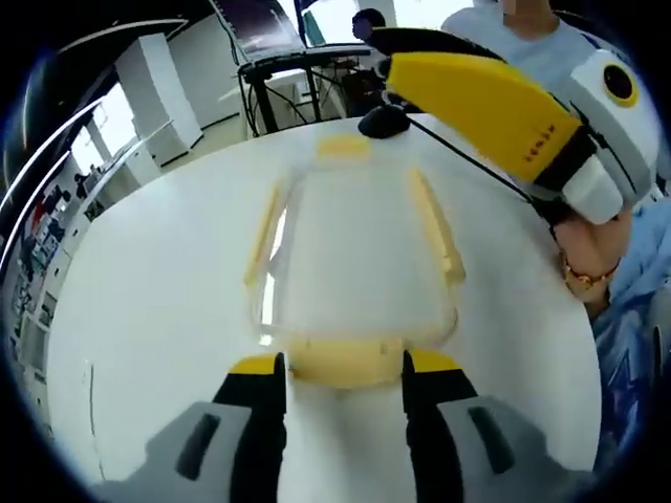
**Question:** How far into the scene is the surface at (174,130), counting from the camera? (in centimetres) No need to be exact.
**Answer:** The surface at (174,130) appears at a camera distance of 239 centimetres.

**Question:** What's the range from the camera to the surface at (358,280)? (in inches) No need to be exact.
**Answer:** The surface at (358,280) sits 6 inches from the camera.

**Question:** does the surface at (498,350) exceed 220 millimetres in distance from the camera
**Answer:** No.

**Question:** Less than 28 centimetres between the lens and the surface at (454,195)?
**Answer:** Yes.

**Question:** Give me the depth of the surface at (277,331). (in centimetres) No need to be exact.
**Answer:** The camera sees the surface at (277,331) at a depth of 14 centimetres.

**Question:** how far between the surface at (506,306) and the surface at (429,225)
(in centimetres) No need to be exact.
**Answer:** distance from the surface at (506,306) to the surface at (429,225) is roughly 9 centimetres

